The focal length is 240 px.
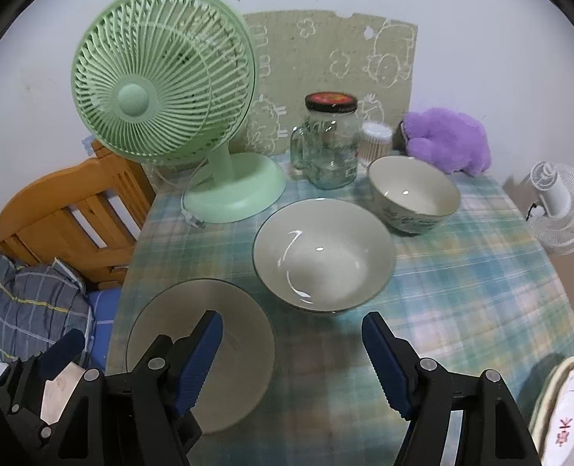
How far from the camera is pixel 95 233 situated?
540 millimetres

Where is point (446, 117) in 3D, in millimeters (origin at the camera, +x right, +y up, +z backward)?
(301, 230, -351)

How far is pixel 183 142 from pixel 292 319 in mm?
213

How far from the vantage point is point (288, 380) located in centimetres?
19.3

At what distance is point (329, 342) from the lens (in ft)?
0.708

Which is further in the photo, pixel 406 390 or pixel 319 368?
pixel 319 368

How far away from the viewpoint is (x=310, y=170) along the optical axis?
0.360 meters

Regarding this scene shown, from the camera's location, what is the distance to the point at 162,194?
1.346ft

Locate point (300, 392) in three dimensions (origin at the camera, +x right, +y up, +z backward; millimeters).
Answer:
(12, -144, -184)

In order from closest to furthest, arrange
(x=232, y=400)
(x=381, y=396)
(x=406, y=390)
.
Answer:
(x=406, y=390), (x=232, y=400), (x=381, y=396)

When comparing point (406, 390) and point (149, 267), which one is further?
point (149, 267)

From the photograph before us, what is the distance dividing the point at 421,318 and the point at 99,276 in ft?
3.069

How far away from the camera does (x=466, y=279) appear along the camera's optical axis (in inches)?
9.56

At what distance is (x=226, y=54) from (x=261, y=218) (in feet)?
0.740

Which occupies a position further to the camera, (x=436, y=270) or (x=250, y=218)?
(x=250, y=218)

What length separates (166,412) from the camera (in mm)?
48

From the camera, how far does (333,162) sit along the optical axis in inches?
13.09

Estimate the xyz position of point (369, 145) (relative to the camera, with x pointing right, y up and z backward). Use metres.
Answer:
(0.139, 0.153, -0.378)

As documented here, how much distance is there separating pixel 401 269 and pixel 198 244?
10.48 inches

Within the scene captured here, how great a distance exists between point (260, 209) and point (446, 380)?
31.7cm

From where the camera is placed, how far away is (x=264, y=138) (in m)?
0.441

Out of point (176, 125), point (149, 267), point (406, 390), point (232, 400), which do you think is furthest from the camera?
point (149, 267)

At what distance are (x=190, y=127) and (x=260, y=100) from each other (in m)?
0.232
